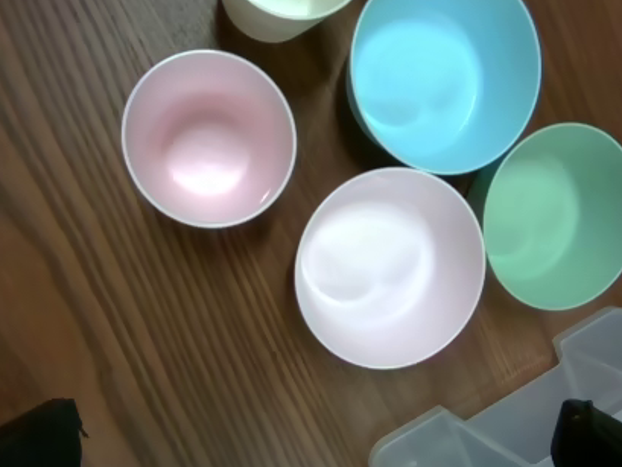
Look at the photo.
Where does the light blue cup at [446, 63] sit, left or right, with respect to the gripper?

right

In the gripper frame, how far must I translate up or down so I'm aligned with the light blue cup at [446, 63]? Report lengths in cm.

4.0 up

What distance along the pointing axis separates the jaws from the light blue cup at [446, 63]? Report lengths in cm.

27.4

